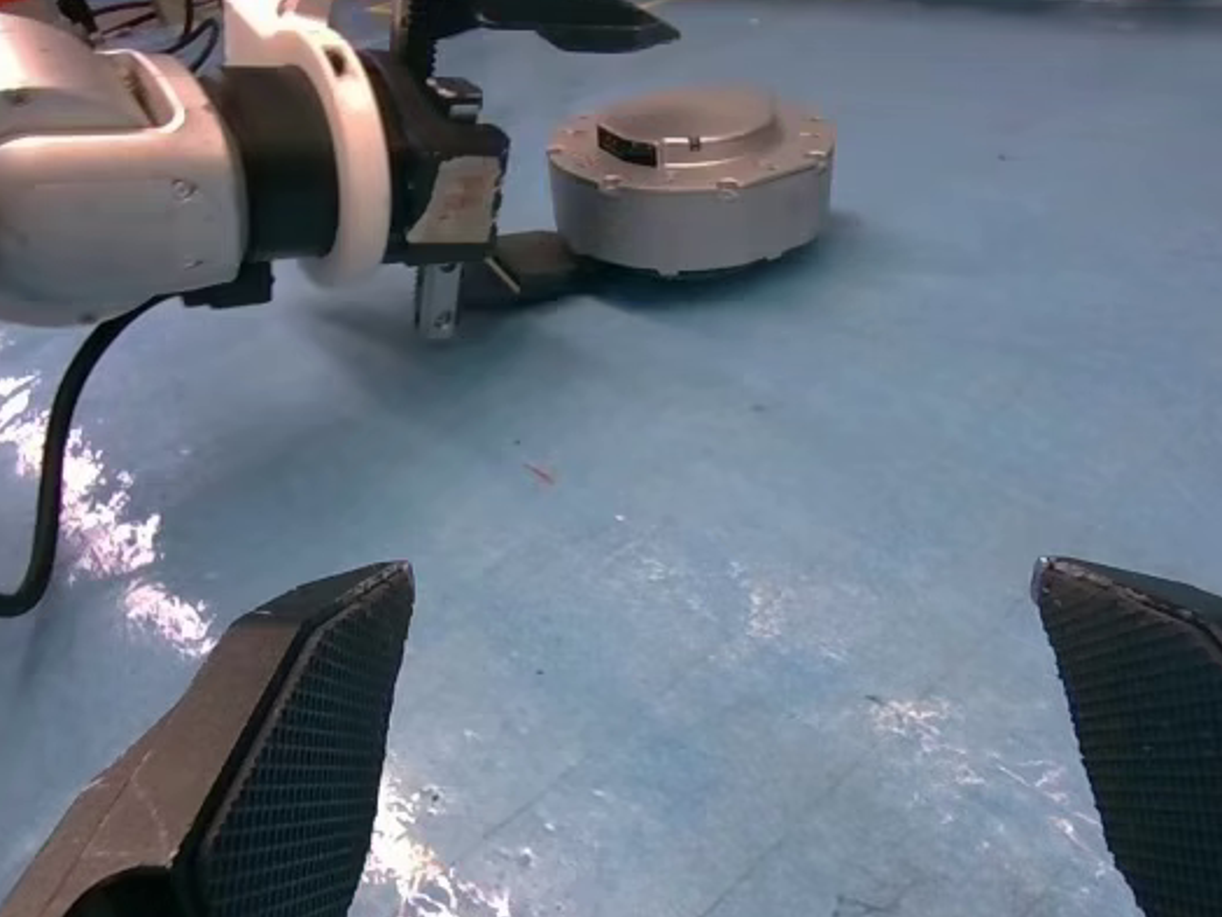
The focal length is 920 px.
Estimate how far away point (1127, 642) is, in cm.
8.5
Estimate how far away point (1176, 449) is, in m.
0.233
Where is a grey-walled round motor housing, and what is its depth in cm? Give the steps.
Pixel: (696, 178)
Edges: (551, 182), (831, 182)
Size in pixels = 831 - 551 = 280 px
True size ~ 9.7 cm
Distance from the camera = focal length * true size / size in pixels = 920 * 9.7 / 280 = 31.9 cm
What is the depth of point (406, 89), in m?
0.250
